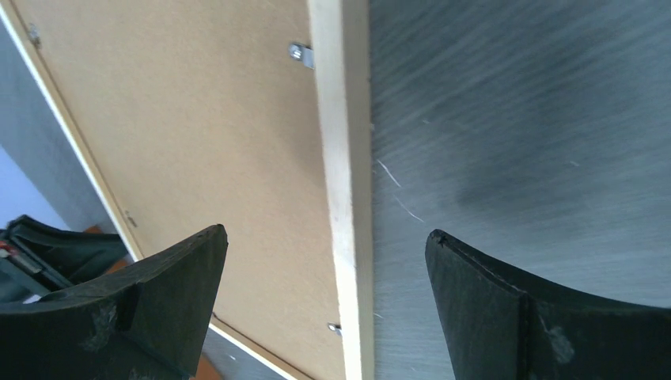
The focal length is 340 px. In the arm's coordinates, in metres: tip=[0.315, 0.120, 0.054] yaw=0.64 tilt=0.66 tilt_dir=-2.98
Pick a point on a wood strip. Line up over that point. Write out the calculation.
Wood strip: pixel (339, 16)
Where the gripper would land: (370, 192)
Gap right in the image ~ -0.014 m
Gap up in the image ~ 0.082 m
Image right, in the arm's axes = (cos(yaw), sin(yaw)) = (cos(0.64), sin(0.64)) = (0.802, 0.597)
Image up, in the arm's axes = (-sin(yaw), cos(yaw)) = (-0.597, 0.802)
Move = gap right * image right + gap up * image up = -0.014 * (0.802, 0.597) + 0.082 * (-0.597, 0.802) = (-0.060, 0.057) m
New position = tip + move = (0.315, 0.120) + (-0.060, 0.057) = (0.255, 0.177) m
Distance to move = sqrt((-0.060)**2 + 0.057**2) = 0.083 m
Lined up to begin with (within 0.02 m)? 0.083 >= 0.02, so no
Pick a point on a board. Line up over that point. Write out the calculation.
Board: pixel (189, 94)
Where the gripper would land: (370, 192)
Gap right in the image ~ -0.137 m
Gap up in the image ~ 0.027 m
Image right, in the arm's axes = (cos(yaw), sin(yaw)) = (cos(0.64), sin(0.64)) = (0.802, 0.597)
Image up, in the arm's axes = (-sin(yaw), cos(yaw)) = (-0.597, 0.802)
Move = gap right * image right + gap up * image up = -0.137 * (0.802, 0.597) + 0.027 * (-0.597, 0.802) = (-0.126, -0.060) m
New position = tip + move = (0.315, 0.120) + (-0.126, -0.060) = (0.189, 0.060) m
Distance to move = sqrt((-0.126)**2 + (-0.060)**2) = 0.140 m
Lined up to begin with (within 0.02 m)? 0.140 >= 0.02, so no
